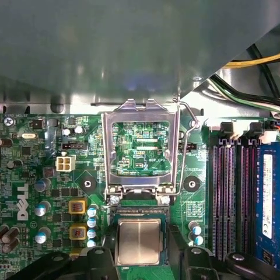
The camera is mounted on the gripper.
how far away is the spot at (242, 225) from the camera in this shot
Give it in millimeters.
165 millimeters
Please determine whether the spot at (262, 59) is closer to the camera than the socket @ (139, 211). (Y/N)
Y
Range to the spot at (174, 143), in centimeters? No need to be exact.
15 centimeters
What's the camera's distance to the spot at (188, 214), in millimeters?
169 millimeters
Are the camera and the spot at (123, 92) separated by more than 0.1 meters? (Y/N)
Y
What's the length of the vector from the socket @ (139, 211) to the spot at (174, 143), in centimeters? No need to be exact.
5 centimeters
